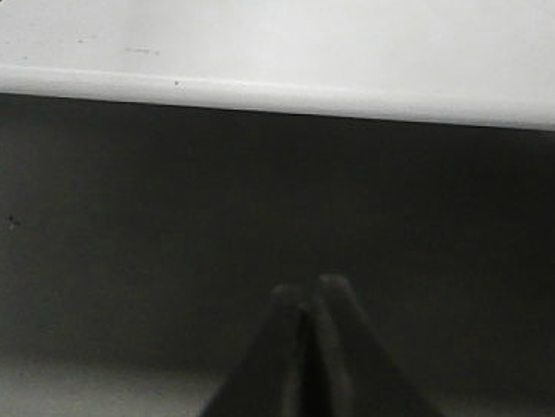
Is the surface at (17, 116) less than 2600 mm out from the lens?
Yes

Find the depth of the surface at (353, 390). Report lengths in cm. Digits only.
8.2

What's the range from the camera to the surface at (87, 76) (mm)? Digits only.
429

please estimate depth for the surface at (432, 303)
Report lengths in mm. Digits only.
1113

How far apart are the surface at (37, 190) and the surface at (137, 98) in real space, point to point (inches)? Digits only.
33.6

